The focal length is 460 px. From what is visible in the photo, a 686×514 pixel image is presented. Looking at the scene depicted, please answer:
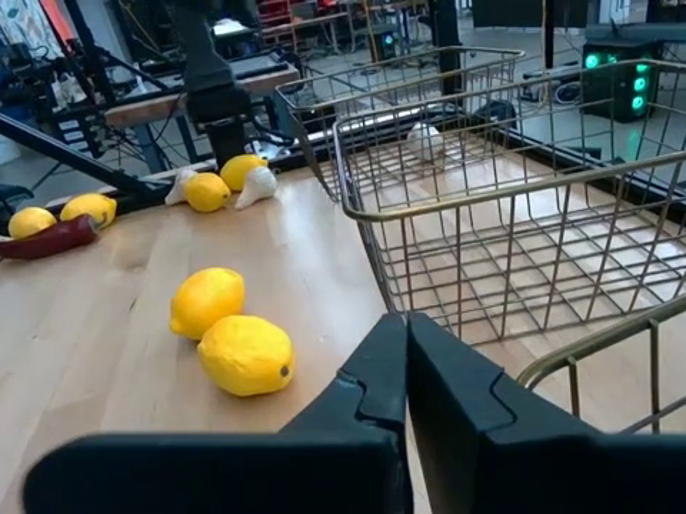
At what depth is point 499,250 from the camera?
0.395 m

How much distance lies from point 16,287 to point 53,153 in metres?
0.228

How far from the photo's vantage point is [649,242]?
35.3cm

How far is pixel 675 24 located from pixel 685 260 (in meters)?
3.499

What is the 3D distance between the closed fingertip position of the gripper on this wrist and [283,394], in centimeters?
21.0

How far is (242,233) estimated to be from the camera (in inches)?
21.47

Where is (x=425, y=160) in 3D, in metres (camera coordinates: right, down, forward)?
(0.106, -0.124, 0.593)

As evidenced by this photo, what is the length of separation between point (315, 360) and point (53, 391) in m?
0.203

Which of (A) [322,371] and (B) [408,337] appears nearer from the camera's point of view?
(B) [408,337]

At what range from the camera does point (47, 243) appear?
602mm

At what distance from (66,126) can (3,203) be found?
1.814 meters

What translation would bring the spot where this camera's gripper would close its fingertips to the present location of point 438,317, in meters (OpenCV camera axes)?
(0.053, 0.024, 0.215)

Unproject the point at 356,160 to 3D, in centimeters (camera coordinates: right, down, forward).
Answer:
(2.1, -14.5, 69.5)

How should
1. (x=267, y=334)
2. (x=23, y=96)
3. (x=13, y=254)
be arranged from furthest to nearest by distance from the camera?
(x=23, y=96) → (x=13, y=254) → (x=267, y=334)

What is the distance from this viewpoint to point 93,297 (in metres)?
0.479

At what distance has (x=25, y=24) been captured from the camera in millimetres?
4106

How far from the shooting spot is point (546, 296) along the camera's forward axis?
31.4cm

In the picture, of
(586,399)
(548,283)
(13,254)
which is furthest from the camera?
(13,254)

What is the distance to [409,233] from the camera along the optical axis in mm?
454

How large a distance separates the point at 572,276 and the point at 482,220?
12.4cm

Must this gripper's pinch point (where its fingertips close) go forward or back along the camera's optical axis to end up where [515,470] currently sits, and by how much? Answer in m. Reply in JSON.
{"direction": "back", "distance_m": 0.063}

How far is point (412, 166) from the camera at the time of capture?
2.017 feet

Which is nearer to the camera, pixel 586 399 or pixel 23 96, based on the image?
pixel 586 399

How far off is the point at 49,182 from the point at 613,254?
13.009 feet

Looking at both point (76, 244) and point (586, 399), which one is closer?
point (586, 399)

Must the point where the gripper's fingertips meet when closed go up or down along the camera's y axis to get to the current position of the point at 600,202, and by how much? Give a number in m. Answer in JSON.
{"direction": "up", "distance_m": 0.071}

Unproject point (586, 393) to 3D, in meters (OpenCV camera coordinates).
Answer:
(0.133, 0.074, 0.246)
